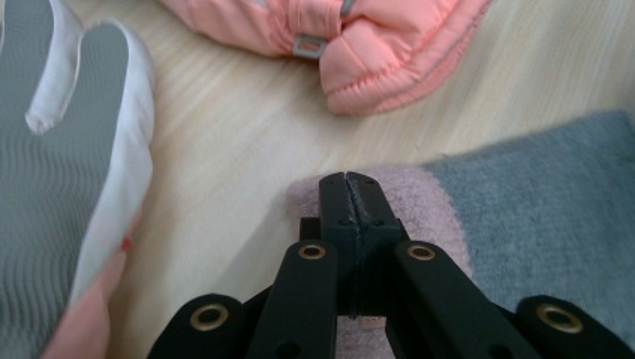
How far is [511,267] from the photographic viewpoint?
98mm

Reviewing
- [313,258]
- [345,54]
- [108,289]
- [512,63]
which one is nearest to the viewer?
[313,258]

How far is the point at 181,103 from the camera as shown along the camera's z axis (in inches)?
5.59

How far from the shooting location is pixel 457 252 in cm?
9.9

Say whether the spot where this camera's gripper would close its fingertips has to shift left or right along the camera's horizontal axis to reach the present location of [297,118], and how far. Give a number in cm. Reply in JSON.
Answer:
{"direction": "left", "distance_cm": 1.9}

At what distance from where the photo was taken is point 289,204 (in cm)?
12.8

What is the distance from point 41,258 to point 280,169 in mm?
79

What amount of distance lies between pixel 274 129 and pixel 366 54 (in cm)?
4.9

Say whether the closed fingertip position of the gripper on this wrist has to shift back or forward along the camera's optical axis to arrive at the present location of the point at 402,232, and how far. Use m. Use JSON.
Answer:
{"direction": "back", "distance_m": 0.031}

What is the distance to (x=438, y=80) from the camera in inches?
5.96

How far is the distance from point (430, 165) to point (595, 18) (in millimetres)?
146

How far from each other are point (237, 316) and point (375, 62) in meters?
0.09

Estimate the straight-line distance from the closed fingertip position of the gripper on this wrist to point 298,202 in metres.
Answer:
0.02

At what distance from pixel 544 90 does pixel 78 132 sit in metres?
0.20

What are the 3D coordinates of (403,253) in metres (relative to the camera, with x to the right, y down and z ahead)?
(0.019, 0.016, 0.071)

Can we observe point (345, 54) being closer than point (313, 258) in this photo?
No

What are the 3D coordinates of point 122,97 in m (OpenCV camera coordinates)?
(-0.069, -0.029, 0.113)

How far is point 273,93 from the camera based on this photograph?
0.15 metres

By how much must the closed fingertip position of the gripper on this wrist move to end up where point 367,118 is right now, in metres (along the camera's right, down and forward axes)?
(0.013, -0.035, 0.032)

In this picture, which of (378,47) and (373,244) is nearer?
(373,244)

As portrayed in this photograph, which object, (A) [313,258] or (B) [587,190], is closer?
(A) [313,258]

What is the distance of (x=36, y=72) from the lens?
0.370ft

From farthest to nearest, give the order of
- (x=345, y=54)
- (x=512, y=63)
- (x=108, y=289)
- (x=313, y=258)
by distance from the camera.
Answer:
1. (x=512, y=63)
2. (x=345, y=54)
3. (x=108, y=289)
4. (x=313, y=258)

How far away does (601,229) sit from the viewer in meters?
0.12

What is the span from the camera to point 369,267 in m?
0.08

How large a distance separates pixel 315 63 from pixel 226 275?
0.10 meters

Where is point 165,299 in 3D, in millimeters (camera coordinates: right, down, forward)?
(-53, 42, 112)
